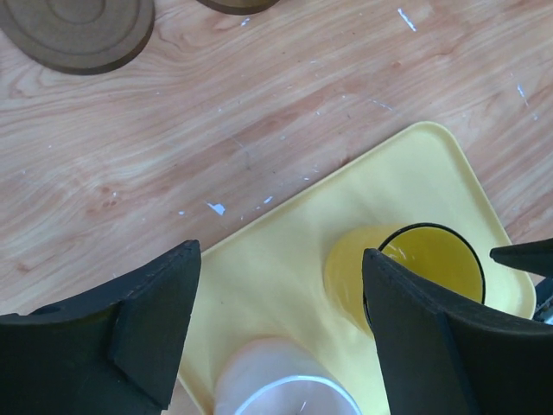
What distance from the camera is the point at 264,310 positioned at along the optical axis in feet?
0.896

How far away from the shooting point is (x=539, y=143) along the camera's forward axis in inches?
13.68

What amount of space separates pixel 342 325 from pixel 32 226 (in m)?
0.252

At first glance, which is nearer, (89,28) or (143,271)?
(143,271)

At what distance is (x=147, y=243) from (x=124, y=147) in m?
0.076

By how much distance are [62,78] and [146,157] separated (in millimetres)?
84

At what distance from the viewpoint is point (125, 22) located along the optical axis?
0.829ft

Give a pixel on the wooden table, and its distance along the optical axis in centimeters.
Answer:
[302,104], 29.2 centimeters

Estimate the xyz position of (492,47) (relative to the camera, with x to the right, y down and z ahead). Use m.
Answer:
(0.215, -0.167, 0.340)

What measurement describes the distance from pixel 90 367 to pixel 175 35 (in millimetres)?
272

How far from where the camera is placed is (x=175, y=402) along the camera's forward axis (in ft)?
0.841

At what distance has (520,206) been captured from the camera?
338mm

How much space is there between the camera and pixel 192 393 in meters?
0.249

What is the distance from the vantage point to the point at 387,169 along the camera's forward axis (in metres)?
0.303

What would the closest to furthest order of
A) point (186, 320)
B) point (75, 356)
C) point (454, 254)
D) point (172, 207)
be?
point (75, 356) → point (186, 320) → point (454, 254) → point (172, 207)

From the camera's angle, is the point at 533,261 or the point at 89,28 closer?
the point at 533,261

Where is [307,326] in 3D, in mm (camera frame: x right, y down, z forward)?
(21, 96, 280)

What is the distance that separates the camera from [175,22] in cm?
27.1
